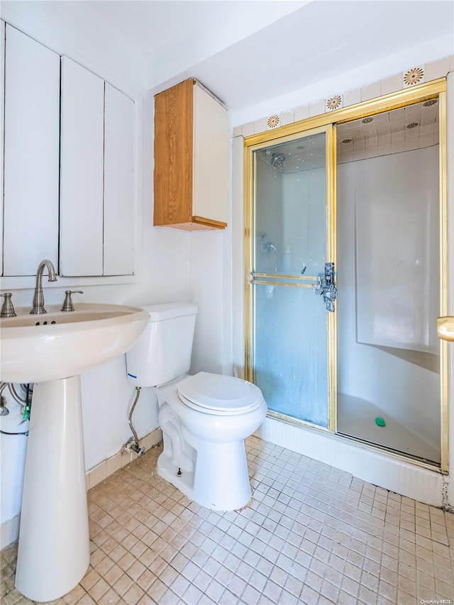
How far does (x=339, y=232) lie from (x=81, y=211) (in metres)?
1.87

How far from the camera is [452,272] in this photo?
1294 millimetres

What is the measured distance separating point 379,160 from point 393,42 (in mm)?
1007

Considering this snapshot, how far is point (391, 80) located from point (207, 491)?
2078 mm

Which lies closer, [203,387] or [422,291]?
[203,387]

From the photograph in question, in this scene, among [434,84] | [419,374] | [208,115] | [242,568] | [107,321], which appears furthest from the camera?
[419,374]

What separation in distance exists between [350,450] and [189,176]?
64.6 inches

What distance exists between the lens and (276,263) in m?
1.81

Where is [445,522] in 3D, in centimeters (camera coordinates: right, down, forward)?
(91, 92, 125)

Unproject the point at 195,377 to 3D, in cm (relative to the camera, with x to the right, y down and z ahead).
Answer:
(-16, 39, 155)

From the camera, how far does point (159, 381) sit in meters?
1.55

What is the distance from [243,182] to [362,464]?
1.70 m

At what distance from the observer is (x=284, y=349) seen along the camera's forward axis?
182 centimetres

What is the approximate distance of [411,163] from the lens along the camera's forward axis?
2096mm

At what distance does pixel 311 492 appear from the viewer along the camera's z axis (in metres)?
1.41

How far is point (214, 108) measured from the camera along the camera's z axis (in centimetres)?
168

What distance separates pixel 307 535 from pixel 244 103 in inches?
86.9

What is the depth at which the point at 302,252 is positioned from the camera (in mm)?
1717

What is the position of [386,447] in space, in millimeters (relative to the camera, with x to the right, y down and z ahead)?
(830, 751, 1550)

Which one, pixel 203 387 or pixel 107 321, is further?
pixel 203 387

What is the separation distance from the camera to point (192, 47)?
4.71 ft

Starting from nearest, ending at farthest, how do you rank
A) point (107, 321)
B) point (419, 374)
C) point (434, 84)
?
point (107, 321), point (434, 84), point (419, 374)

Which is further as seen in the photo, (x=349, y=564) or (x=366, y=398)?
(x=366, y=398)
